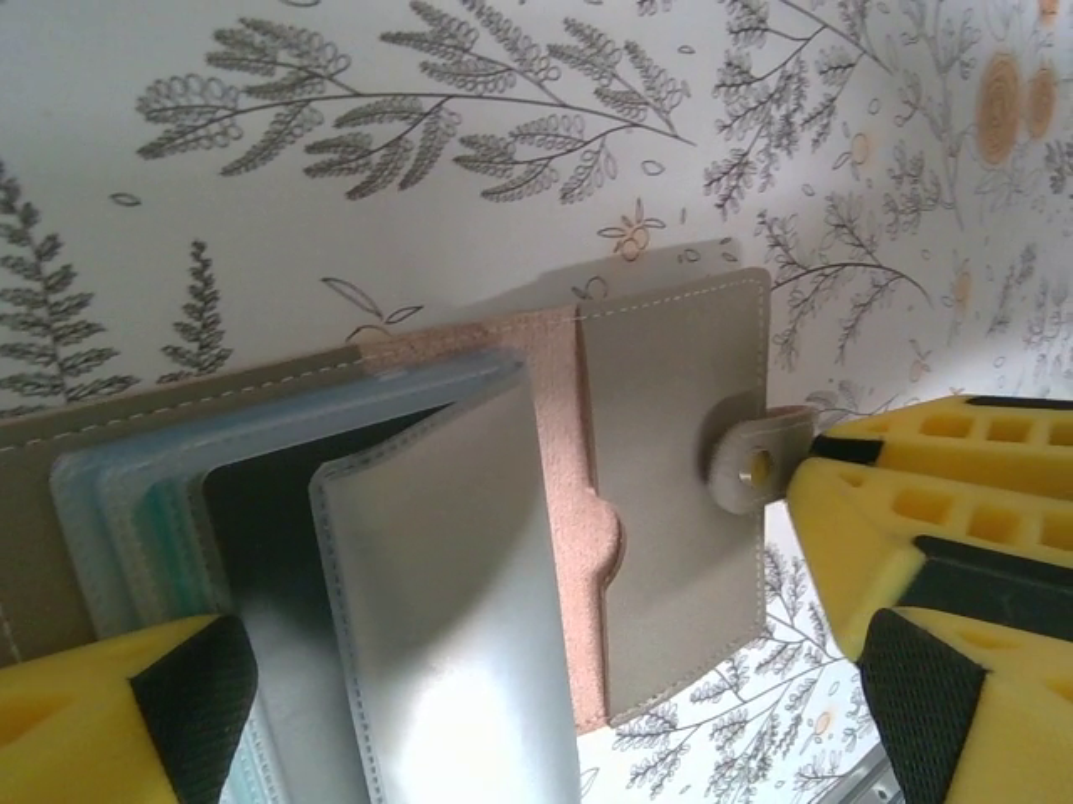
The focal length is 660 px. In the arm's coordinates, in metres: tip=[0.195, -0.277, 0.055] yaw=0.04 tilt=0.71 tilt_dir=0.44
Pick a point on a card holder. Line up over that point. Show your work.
Card holder: at (433, 531)
Going straight down, the gripper lands at: (473, 586)
Error right in the picture ≈ -0.007 m
Error up in the picture ≈ 0.011 m
Picture right, in the arm's axes = (cos(yaw), sin(yaw)) = (cos(0.04), sin(0.04)) = (0.999, 0.040)
Picture up, in the arm's axes = (-sin(yaw), cos(yaw)) = (-0.040, 0.999)
Move = error right × picture right + error up × picture up = -0.007 × (0.999, 0.040) + 0.011 × (-0.040, 0.999) = (-0.007, 0.011) m
Target = tip + move = (0.195, -0.277) + (-0.007, 0.011) = (0.188, -0.266) m
Length of the move = √((-0.007)² + 0.011²) = 0.013 m
Lined up already (within 0.02 m)? 0.013 < 0.02, so yes
